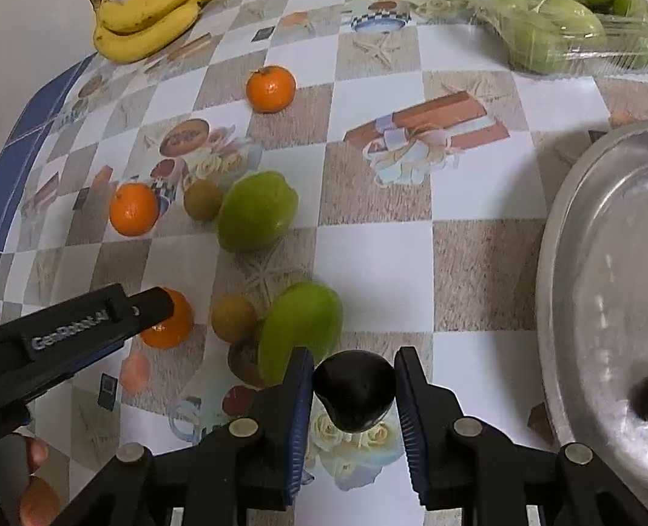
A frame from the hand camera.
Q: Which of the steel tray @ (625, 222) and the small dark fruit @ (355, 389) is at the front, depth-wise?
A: the small dark fruit
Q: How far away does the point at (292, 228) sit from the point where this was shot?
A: ~22.1 cm
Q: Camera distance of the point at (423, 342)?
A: ~17.6 cm
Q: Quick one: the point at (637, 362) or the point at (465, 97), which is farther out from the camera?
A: the point at (465, 97)
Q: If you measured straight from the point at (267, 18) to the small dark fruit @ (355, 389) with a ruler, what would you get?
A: ~36.9 cm
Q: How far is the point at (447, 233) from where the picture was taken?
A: ~19.1 cm
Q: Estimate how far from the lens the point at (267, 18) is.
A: ~32.3 cm
